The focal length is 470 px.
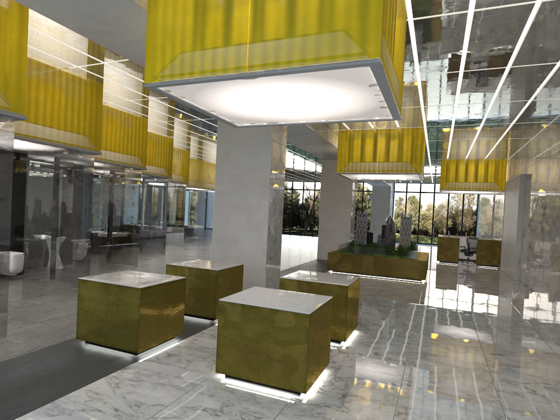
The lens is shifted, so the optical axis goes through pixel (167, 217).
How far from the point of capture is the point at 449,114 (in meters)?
15.2

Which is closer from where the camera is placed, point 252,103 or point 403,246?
point 252,103

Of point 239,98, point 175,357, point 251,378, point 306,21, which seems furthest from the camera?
point 175,357

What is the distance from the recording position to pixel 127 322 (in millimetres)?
7477

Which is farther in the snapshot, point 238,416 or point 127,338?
point 127,338

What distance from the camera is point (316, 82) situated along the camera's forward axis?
6.09m

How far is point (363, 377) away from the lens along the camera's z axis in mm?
7064

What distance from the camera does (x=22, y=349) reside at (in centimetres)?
760

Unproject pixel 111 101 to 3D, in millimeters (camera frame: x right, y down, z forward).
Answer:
(-1851, -3922, 15903)

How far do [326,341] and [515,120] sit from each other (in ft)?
45.5

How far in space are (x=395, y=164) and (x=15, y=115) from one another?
15.3 m

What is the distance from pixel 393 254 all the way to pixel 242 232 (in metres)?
9.18

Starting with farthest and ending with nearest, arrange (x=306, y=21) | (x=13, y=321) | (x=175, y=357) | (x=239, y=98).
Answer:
1. (x=13, y=321)
2. (x=175, y=357)
3. (x=239, y=98)
4. (x=306, y=21)

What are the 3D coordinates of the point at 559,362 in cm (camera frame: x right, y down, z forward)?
(699, 259, 831)

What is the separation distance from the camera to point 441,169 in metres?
26.7

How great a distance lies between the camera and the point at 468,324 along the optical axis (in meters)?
11.1

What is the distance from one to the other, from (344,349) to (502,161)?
23078 millimetres

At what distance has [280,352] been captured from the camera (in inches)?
245

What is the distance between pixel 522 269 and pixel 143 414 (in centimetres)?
2053

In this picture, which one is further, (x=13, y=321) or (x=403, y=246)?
(x=403, y=246)

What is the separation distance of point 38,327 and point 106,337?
196cm

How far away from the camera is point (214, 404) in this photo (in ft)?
19.1

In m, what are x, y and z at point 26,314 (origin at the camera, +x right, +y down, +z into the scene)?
(-3.01, 2.08, 9.99)
